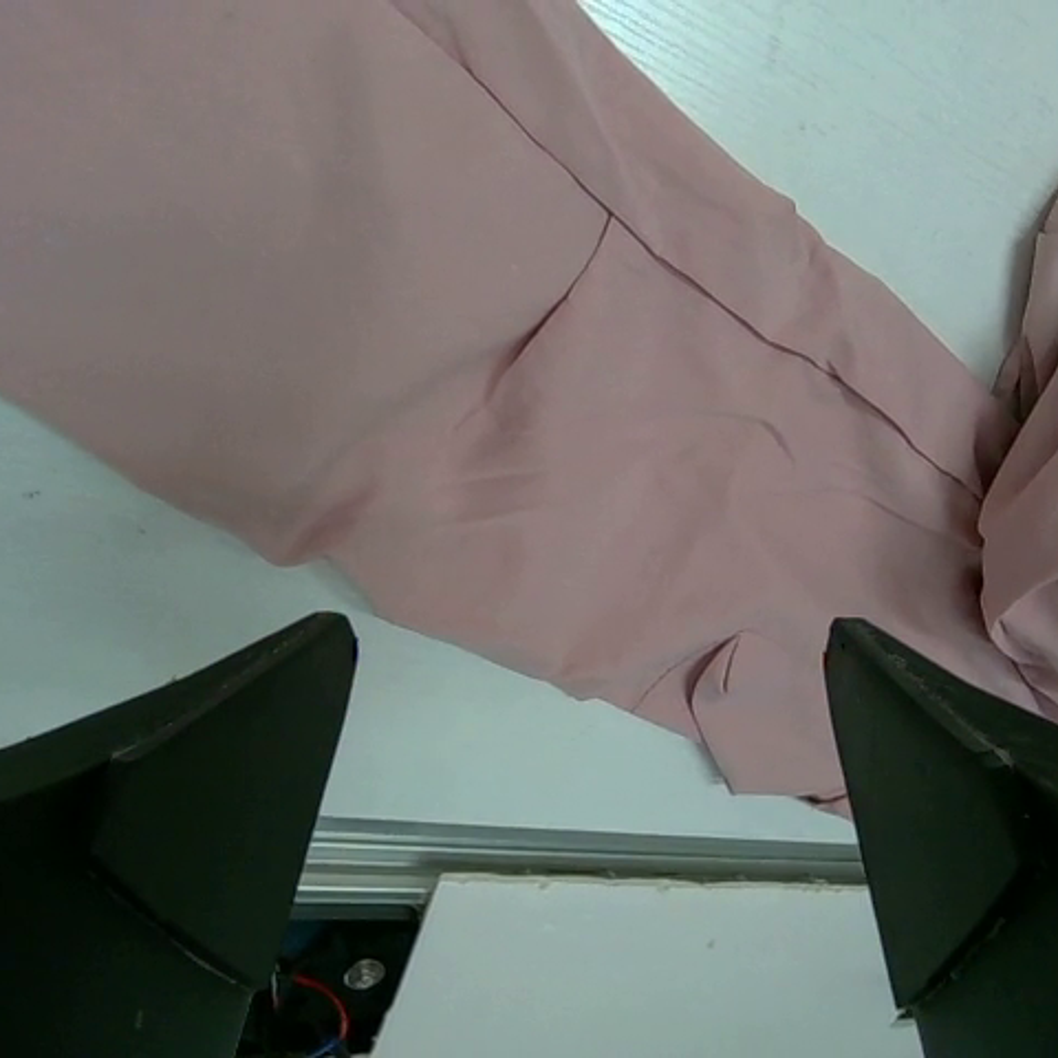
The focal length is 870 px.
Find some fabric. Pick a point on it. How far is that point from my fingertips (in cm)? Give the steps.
Where the fingertips would meet: at (584, 635), depth: about 14.9 cm
Fabric: at (395, 285), depth: about 31.8 cm
Forward = object depth - fingertip depth = 31.8 - 14.9 = 16.9 cm
Right of the fingertips: about -7.6 cm
Down from the fingertips: about -10.9 cm
Straight-line distance = sqrt(forward^2 + right^2 + down^2) = sqrt(16.9^2 + (-7.6)^2 + (-10.9)^2) = 21.5 cm
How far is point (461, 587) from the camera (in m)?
0.38
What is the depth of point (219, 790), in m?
0.10
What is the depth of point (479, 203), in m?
0.32
